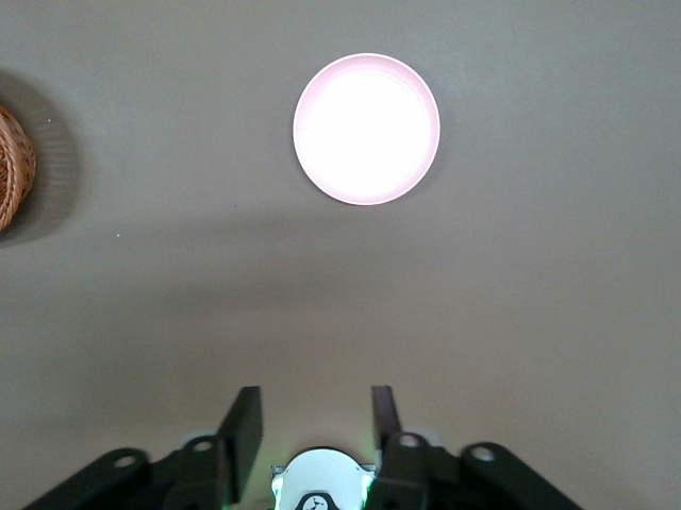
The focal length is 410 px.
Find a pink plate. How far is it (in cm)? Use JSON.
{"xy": [367, 119], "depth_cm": 55.9}
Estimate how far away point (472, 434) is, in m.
0.703
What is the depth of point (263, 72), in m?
0.556
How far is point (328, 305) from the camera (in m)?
0.647
